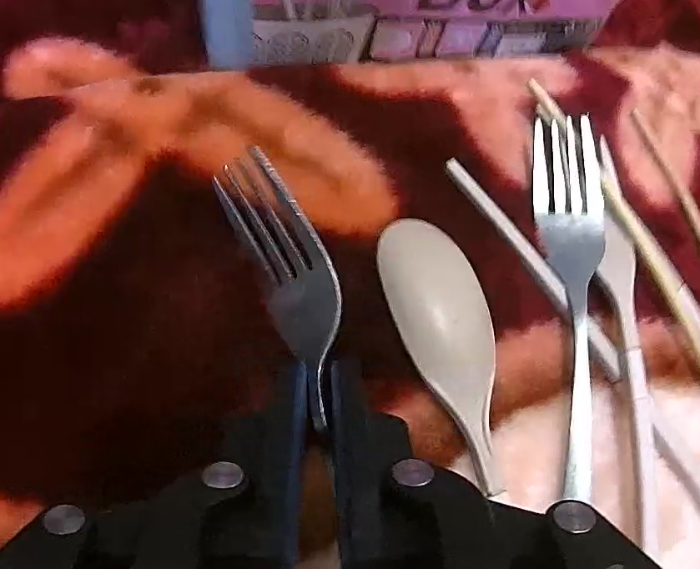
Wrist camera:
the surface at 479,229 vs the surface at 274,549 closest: the surface at 274,549
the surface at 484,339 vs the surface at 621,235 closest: the surface at 484,339
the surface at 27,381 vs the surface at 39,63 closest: the surface at 27,381
